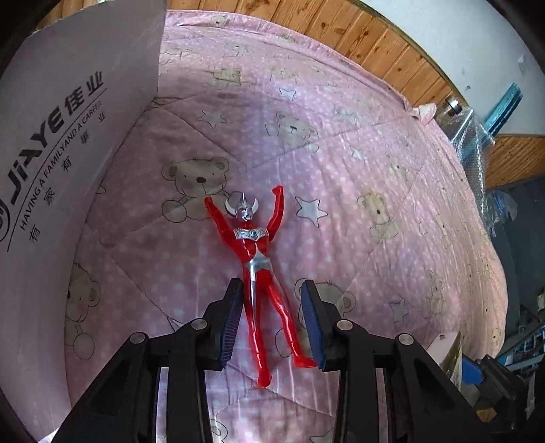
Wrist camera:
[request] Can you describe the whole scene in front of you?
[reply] A shiny red and silver figurine with raised arms and a horned silver head lies on a pinkish quilted cloth printed with teddy bears and stars. A white box with dark lettering stands on the left, and my black gripper fingers reach in from the bottom. Wood panelling and some clear plastic wrapping are visible further back.
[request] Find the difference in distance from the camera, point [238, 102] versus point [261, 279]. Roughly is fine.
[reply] approximately 8 centimeters
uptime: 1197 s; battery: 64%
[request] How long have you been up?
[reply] 1197 seconds.
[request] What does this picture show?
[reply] It shows a red and silver toy figure lying on a teddy bear patterned quilted cloth, with my gripper fingers near its legs and a white box on the left.
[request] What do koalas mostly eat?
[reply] Koalas mostly eat eucalyptus leaves.
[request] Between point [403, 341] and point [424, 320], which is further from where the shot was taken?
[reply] point [424, 320]
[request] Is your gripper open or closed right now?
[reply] It's open.
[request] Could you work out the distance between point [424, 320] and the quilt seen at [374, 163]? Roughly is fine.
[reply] approximately 20 centimeters
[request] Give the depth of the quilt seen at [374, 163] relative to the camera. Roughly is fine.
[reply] approximately 24 centimeters
